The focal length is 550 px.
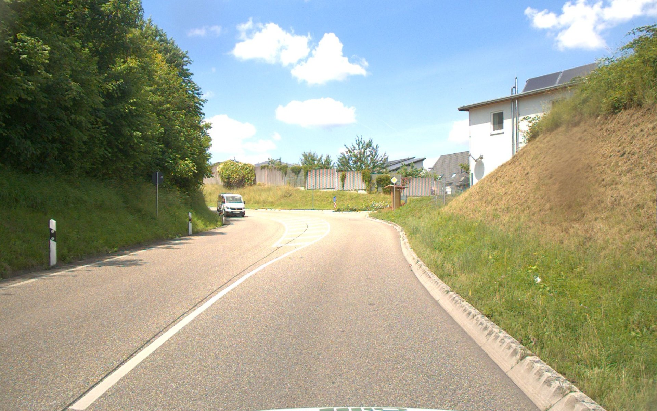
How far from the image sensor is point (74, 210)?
18.1m

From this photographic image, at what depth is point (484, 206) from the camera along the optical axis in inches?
707

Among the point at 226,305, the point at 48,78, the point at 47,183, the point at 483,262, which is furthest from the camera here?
the point at 47,183

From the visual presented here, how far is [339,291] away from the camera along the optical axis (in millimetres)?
9622

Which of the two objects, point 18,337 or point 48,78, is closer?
point 18,337

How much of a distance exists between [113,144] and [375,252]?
42.1 ft

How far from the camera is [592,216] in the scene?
32.5ft

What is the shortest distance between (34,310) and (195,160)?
3226cm

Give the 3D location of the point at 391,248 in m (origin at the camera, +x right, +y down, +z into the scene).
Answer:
(2.05, 1.56, 19.49)

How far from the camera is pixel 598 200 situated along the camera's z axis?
1043 cm

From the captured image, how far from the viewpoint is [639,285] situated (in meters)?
6.31

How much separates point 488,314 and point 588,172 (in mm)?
6935

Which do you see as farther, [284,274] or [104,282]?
[284,274]

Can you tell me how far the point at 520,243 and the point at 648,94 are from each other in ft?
17.7

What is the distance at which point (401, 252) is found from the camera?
17971 millimetres

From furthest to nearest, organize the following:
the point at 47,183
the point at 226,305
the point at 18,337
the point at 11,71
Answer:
the point at 47,183 > the point at 11,71 > the point at 226,305 > the point at 18,337

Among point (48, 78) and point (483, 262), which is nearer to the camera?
point (483, 262)

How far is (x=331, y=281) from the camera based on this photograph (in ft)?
35.8

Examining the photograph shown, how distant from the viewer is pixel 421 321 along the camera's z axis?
730cm

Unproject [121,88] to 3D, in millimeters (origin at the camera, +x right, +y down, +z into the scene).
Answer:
(-9207, -4703, 23978)

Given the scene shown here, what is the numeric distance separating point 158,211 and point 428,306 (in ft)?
63.8

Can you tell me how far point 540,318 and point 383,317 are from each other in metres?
2.50

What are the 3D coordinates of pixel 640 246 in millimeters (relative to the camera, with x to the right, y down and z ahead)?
(4239, 579, 7651)
